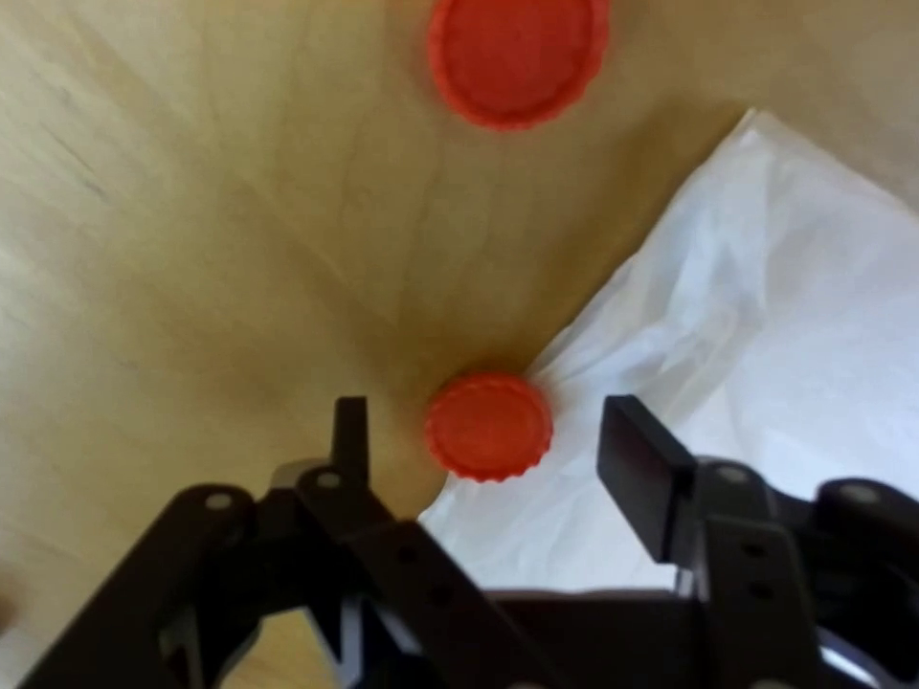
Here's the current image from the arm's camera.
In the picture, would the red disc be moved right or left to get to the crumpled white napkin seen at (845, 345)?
Right
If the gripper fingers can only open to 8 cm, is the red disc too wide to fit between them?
Nope
